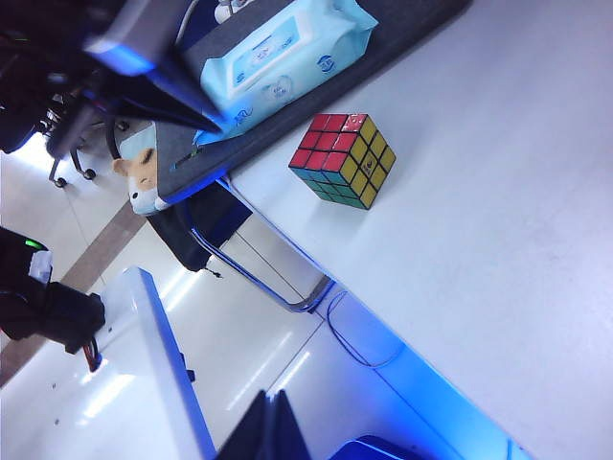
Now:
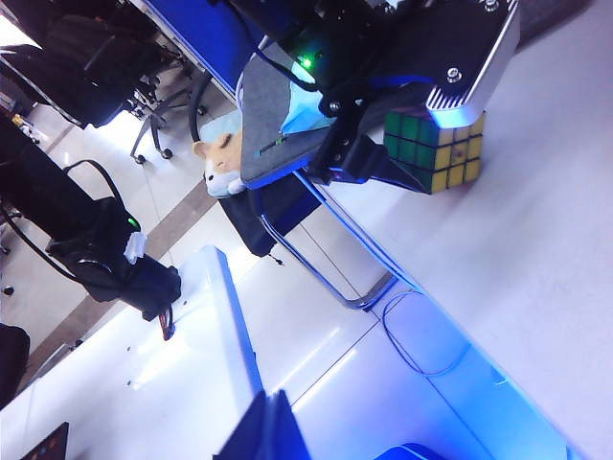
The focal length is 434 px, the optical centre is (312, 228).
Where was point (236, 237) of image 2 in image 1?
[169, 254]
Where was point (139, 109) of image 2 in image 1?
[54, 130]
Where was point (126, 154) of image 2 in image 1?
[45, 178]
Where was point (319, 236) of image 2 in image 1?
[257, 243]
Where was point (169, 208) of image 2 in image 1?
[96, 231]
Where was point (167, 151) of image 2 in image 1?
[89, 172]
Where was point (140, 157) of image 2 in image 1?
[60, 180]
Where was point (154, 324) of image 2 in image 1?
[79, 356]
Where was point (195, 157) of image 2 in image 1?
[116, 175]
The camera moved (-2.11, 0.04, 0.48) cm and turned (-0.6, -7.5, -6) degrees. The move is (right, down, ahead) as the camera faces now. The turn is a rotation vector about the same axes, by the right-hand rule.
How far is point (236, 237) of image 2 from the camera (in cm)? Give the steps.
Same point in image 1: (169, 254)
Lens distortion: small
With the camera's turn undone = (169, 254) rotated by (0.6, 7.5, 6) degrees = (228, 237)
Parallax in x = 228 − 236 = -8 px, too small to triangulate
Depth ≈ 194.0 cm
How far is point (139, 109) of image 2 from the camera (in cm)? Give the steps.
Same point in image 1: (54, 130)
Lens distortion: small
With the camera's turn undone = (54, 130) rotated by (0.6, 7.5, 6) degrees = (136, 110)
Parallax in x = 136 − 139 = -3 px, too small to triangulate
Depth ≈ 330.4 cm
